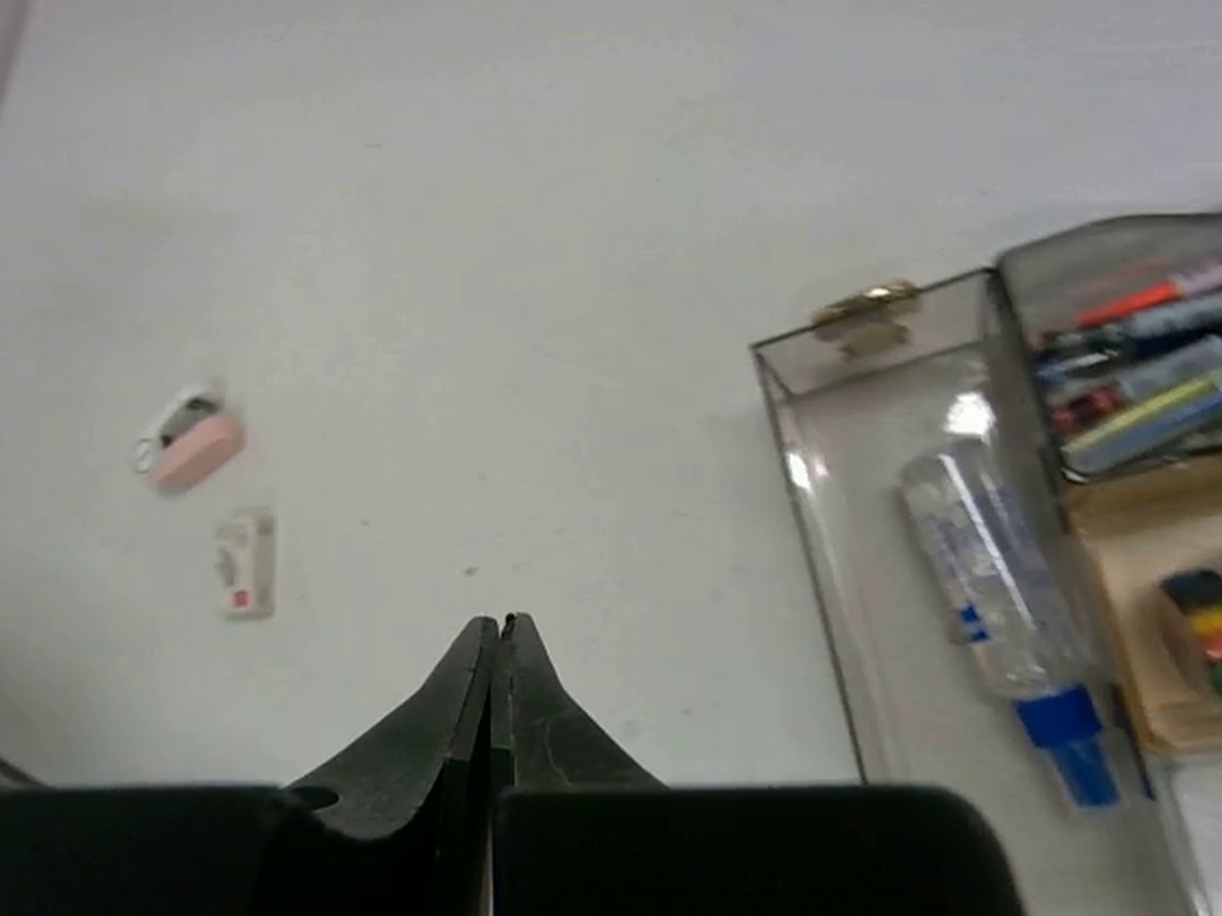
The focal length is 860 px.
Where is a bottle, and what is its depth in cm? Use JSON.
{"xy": [975, 539], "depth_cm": 31.5}
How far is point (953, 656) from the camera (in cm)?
31.6
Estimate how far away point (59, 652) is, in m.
0.545
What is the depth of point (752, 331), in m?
0.369
